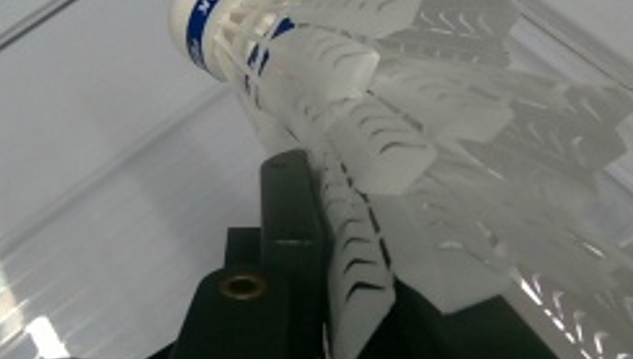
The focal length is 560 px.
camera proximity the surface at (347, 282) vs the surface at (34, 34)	The surface at (347, 282)
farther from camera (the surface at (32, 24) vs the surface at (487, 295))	The surface at (32, 24)
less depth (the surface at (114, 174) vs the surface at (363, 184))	The surface at (363, 184)
